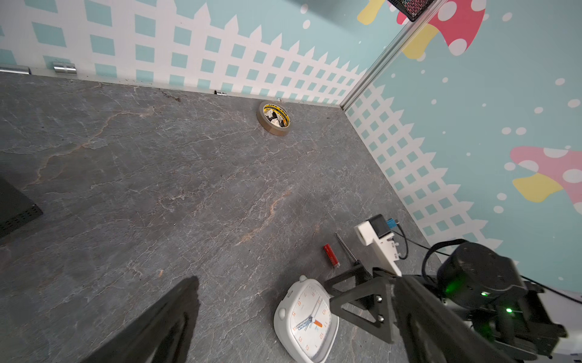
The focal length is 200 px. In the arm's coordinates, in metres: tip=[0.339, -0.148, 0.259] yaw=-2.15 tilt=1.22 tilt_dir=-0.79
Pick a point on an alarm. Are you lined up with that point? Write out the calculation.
Alarm: pixel (306, 324)
Spot straight below the gripper: (198, 333)
Gap right in the picture ≈ 0.141 m
Gap up in the picture ≈ 0.013 m
Picture right, in the arm's axes = (cos(yaw), sin(yaw)) = (cos(-2.15), sin(-2.15)) = (-0.547, -0.837)
Picture up, in the arm's axes = (-sin(yaw), cos(yaw)) = (0.837, -0.547)
Move = gap right × picture right + gap up × picture up = 0.141 × (-0.547, -0.837) + 0.013 × (0.837, -0.547) = (-0.066, -0.125) m
Target = tip + move = (0.339, -0.148) + (-0.066, -0.125) = (0.273, -0.273) m
Length of the move = √((-0.066)² + (-0.125)²) = 0.141 m
Lined up (within 0.02 m)? 0.141 ≥ 0.02, so no
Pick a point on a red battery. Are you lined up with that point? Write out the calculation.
Red battery: pixel (326, 247)
Spot straight below the gripper: (198, 333)
Gap right in the picture ≈ 0.215 m
Gap up in the picture ≈ 0.144 m
Picture right, in the arm's axes = (cos(yaw), sin(yaw)) = (cos(-2.15), sin(-2.15)) = (-0.547, -0.837)
Picture up, in the arm's axes = (-sin(yaw), cos(yaw)) = (0.837, -0.547)
Move = gap right × picture right + gap up × picture up = 0.215 × (-0.547, -0.837) + 0.144 × (0.837, -0.547) = (0.003, -0.259) m
Target = tip + move = (0.339, -0.148) + (0.003, -0.259) = (0.342, -0.407) m
Length of the move = √(0.003² + (-0.259)²) = 0.259 m
Lined up (within 0.02 m)? 0.259 ≥ 0.02, so no
